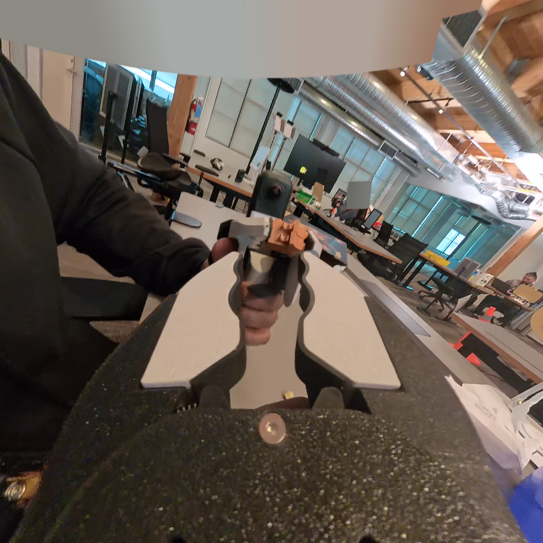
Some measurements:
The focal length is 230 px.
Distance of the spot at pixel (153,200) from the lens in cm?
about 276.2cm
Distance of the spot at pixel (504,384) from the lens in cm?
about 230.5cm
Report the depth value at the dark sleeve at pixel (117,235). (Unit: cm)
about 29.9cm
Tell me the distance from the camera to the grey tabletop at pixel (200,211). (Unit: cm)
about 67.1cm
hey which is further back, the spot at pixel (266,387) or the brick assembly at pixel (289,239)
the spot at pixel (266,387)
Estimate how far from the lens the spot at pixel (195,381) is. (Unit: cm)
about 6.3cm
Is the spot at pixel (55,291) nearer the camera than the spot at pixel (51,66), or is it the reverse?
the spot at pixel (55,291)
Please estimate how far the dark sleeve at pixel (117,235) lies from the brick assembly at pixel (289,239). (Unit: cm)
about 26.1cm
